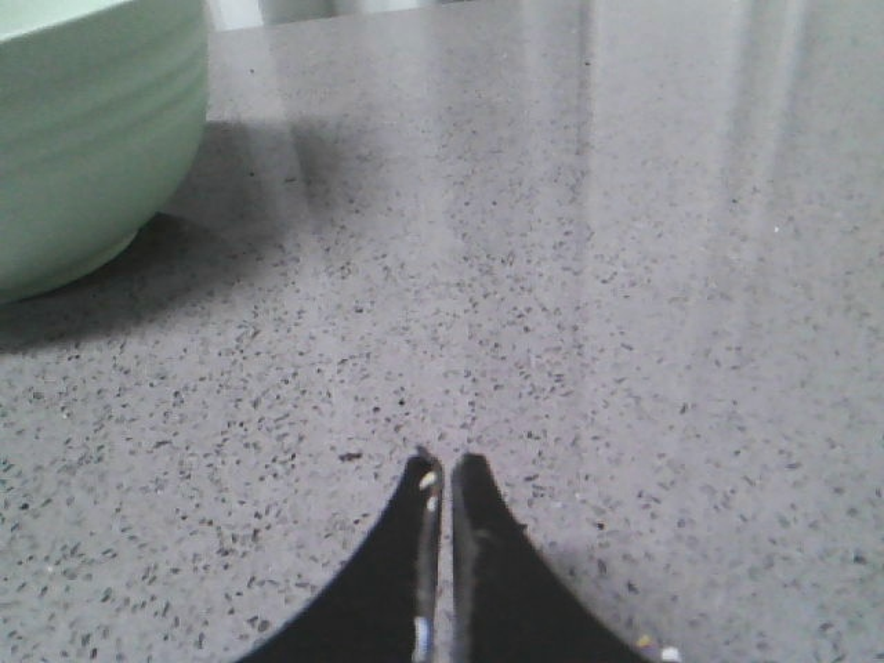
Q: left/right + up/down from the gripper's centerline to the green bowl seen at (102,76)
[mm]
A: Left by 100 mm; up by 67 mm
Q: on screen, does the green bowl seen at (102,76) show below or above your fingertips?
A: Above
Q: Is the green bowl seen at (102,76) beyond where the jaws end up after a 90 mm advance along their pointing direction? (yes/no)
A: Yes
